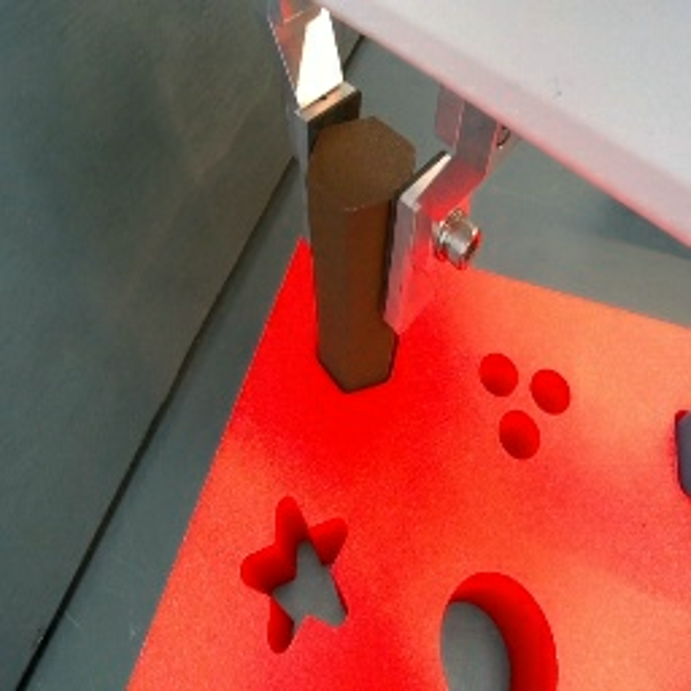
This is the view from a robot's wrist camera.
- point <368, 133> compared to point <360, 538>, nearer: Point <368, 133>.
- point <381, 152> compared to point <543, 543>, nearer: Point <381, 152>.
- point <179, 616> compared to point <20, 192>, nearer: Point <179, 616>.
